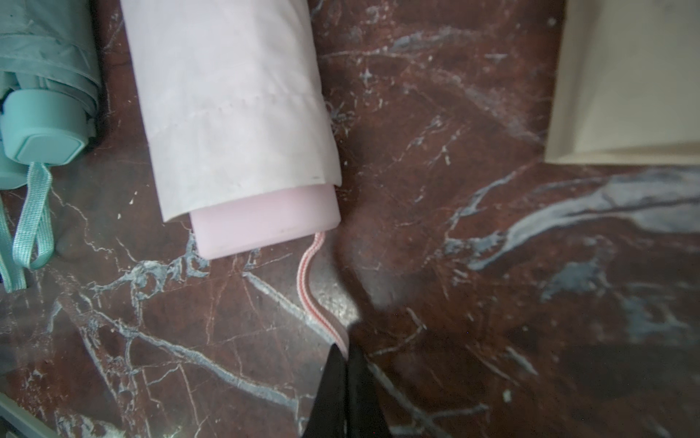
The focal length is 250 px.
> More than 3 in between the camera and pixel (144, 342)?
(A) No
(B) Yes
(B)
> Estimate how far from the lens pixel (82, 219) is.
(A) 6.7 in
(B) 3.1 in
(A)
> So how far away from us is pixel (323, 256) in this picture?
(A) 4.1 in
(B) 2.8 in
(A)
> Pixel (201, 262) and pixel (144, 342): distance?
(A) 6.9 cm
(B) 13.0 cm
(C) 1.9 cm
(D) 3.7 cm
(A)
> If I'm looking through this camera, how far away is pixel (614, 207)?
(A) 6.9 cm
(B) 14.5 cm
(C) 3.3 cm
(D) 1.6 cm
(A)
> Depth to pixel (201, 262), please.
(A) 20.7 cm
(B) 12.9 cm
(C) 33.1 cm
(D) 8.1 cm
(B)
